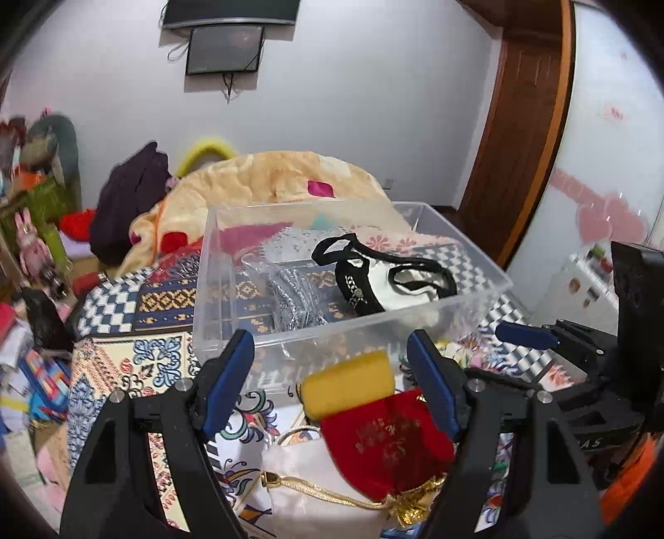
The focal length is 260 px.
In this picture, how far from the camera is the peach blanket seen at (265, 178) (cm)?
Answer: 70.9 centimetres
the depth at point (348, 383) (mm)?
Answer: 156 millimetres
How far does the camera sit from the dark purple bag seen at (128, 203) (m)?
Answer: 0.543 metres
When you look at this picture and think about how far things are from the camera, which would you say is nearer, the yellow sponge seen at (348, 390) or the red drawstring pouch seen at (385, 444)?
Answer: the red drawstring pouch
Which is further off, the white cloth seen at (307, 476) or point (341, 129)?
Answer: point (341, 129)
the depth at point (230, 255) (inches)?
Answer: 10.3 inches
